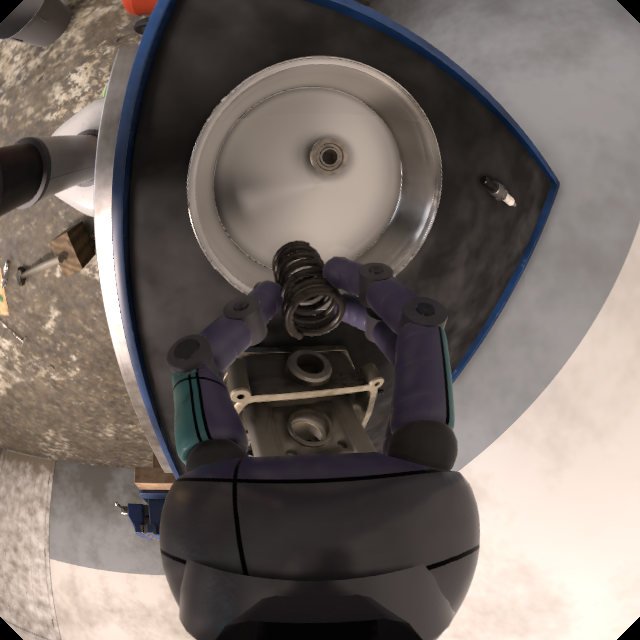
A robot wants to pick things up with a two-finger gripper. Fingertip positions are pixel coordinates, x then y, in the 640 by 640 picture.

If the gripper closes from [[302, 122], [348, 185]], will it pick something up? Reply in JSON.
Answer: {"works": true}

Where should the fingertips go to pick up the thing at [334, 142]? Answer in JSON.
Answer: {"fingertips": [[319, 191], [329, 122]]}

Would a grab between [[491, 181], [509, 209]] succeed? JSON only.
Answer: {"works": false, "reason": "finger_hits_object"}

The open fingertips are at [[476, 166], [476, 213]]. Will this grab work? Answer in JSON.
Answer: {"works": false, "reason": "slips"}

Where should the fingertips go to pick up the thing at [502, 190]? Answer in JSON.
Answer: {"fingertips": [[490, 207], [502, 176]]}

